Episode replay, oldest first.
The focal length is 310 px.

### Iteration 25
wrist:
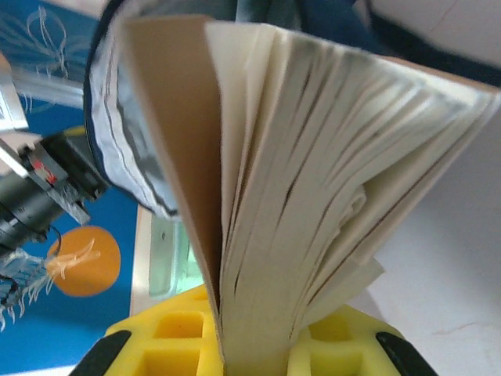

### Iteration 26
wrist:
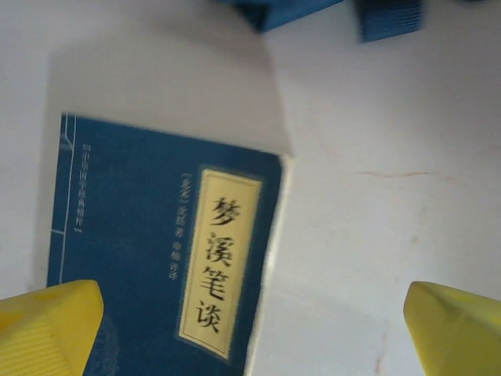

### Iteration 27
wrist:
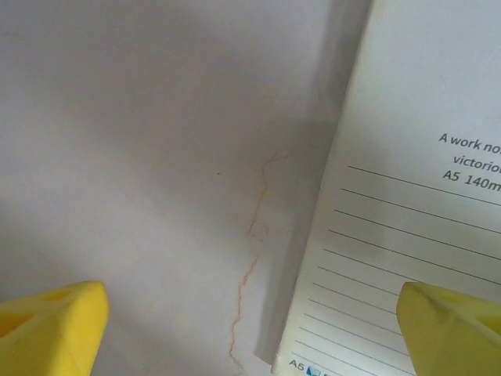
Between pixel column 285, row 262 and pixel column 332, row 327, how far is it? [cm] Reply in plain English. Straight-line distance, pixel column 332, row 327 to pixel column 285, row 262: 3.3 cm.
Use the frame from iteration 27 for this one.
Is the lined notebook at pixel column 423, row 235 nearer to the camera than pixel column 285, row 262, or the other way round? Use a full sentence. Comparing pixel column 285, row 262 with the lined notebook at pixel column 423, row 235, the nearer to the camera is the lined notebook at pixel column 423, row 235.
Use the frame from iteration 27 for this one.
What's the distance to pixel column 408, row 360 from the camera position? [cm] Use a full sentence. The distance between the lens and pixel column 408, row 360 is 11.6 cm.
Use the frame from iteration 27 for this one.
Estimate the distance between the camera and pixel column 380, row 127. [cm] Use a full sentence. The scene depth at pixel column 380, row 127 is 9.1 cm.
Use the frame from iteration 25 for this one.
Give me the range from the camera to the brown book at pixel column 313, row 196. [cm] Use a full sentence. The camera is separated from the brown book at pixel column 313, row 196 by 5.5 cm.
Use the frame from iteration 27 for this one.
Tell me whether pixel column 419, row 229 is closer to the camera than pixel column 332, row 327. yes
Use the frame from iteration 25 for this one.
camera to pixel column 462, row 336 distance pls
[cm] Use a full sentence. The estimated depth of pixel column 462, row 336 from the camera is 22.2 cm.
